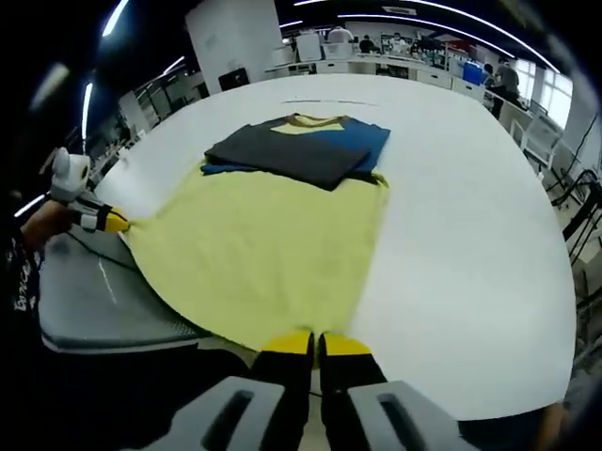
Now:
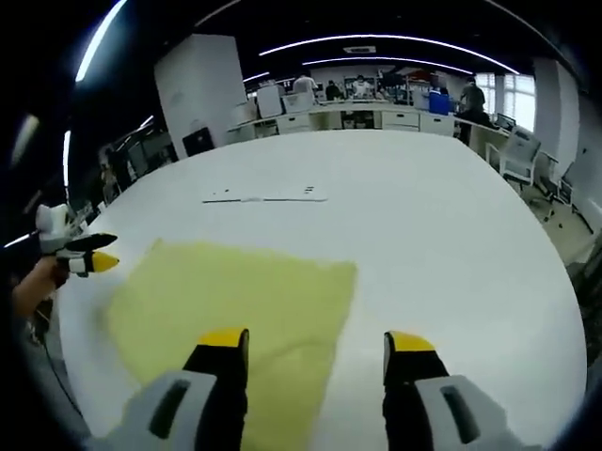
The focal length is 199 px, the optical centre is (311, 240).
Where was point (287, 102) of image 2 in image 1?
[327, 50]
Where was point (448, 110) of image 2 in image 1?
[480, 81]
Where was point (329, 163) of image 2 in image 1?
[377, 91]
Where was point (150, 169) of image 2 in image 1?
[177, 110]
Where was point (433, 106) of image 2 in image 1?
[466, 75]
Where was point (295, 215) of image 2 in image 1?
[362, 108]
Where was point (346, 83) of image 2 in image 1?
[383, 39]
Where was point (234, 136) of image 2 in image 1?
[271, 76]
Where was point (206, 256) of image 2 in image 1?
[306, 118]
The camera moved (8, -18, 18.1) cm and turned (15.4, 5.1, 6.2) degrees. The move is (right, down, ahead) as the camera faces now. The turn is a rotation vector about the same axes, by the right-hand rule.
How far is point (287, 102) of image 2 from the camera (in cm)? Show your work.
Same point in image 1: (327, 50)
Lens distortion: too large to triangulate
Depth by eye ≈ 183.0 cm
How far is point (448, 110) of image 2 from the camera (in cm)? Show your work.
Same point in image 1: (480, 81)
Lens distortion: too large to triangulate
Depth by eye ≈ 144.7 cm
